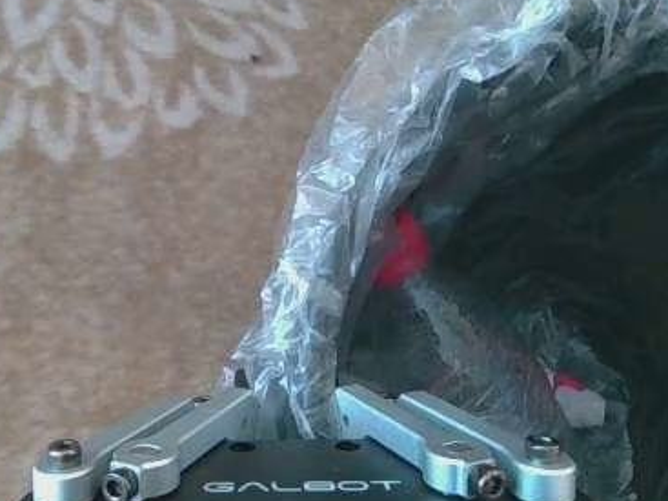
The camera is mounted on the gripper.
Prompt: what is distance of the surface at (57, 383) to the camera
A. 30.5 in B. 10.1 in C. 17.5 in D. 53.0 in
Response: C

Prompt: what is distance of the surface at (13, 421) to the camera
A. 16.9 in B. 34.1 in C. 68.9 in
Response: A

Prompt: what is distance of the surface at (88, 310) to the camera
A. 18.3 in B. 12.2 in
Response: A

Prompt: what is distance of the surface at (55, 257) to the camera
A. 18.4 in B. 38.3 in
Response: A

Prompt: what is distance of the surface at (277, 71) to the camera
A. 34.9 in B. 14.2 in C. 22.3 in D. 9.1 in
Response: C

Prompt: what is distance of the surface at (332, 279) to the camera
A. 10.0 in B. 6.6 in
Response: B

